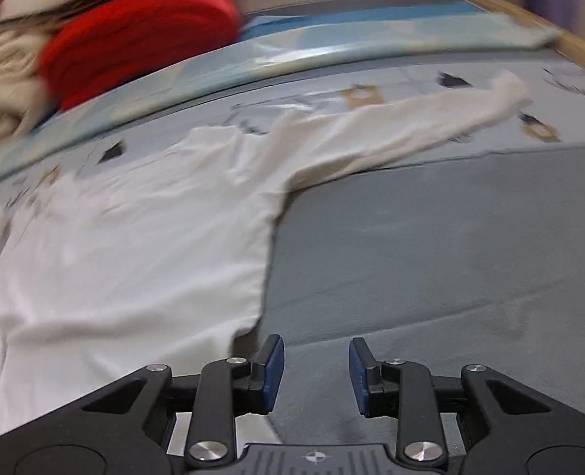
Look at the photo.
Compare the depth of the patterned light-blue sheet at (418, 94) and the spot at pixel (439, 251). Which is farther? The patterned light-blue sheet at (418, 94), I'd say.
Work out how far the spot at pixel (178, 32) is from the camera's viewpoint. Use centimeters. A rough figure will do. Maybe 81cm.
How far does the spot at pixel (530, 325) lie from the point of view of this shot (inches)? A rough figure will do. That's 10in.
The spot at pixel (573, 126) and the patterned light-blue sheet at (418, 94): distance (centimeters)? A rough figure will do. Approximately 26cm.
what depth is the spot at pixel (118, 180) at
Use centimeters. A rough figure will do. About 52cm.
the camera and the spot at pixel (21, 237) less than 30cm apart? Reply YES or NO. NO
